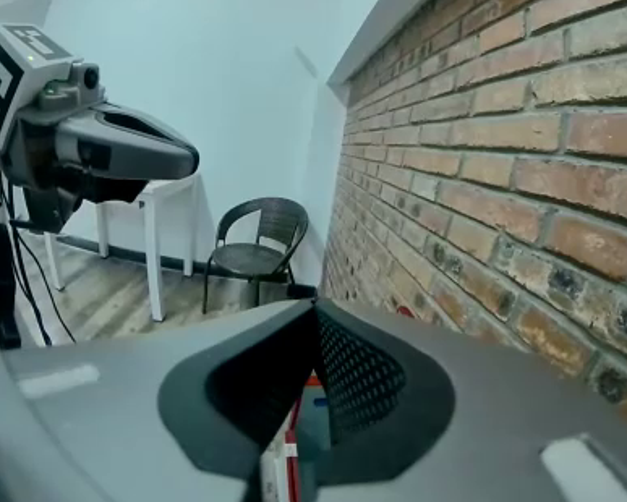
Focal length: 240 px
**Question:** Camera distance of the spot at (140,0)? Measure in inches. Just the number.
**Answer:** 36.2

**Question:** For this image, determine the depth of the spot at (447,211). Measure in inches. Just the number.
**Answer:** 17.0

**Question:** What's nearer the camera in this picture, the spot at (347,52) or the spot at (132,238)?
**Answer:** spot at (347,52)

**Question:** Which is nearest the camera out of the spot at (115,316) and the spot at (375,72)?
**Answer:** spot at (375,72)

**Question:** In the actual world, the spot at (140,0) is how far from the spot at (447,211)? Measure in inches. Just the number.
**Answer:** 88.8

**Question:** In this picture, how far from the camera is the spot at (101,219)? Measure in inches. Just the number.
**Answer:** 60.6

